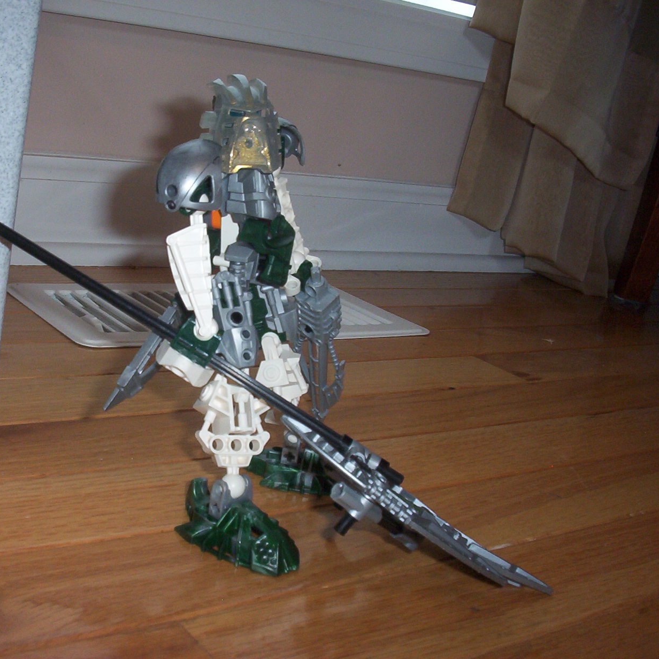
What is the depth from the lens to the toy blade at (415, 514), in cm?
39.1
